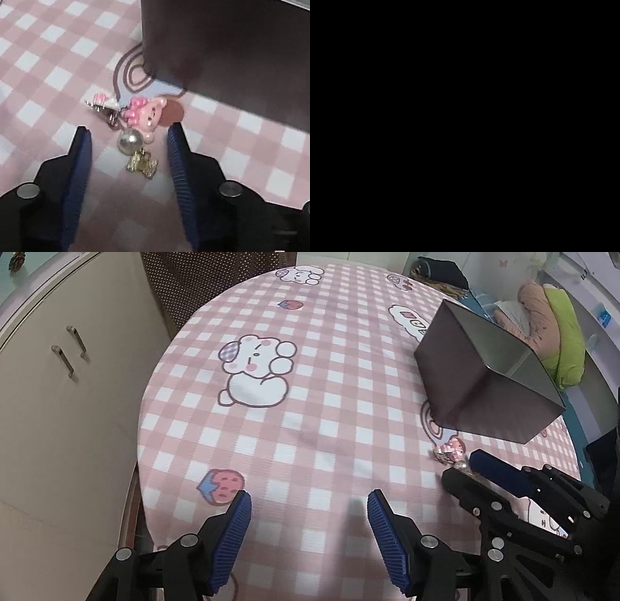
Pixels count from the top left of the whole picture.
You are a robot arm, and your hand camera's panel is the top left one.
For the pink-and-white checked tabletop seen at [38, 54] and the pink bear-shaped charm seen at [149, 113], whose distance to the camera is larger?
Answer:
pink-and-white checked tabletop
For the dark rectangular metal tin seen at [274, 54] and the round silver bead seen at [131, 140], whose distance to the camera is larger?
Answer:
round silver bead
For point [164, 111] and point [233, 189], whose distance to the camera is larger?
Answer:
point [164, 111]
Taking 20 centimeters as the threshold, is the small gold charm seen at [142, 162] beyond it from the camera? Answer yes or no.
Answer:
No.
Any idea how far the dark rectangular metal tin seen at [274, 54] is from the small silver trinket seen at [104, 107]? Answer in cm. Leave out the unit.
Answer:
8
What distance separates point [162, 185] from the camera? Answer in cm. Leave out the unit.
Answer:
13
